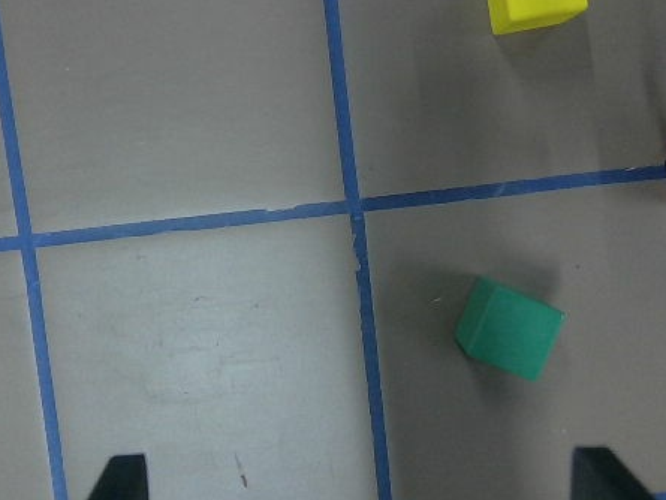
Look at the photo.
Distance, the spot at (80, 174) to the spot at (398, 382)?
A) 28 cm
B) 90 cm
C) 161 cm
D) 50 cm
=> A
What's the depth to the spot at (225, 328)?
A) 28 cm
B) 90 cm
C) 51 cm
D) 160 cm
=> C
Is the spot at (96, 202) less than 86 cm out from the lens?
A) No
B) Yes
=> B
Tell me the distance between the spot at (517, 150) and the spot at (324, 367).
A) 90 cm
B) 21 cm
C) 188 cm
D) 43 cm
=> B
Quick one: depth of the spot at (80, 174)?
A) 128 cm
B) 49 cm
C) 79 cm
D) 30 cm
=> B
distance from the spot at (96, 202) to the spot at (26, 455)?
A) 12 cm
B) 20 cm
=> B
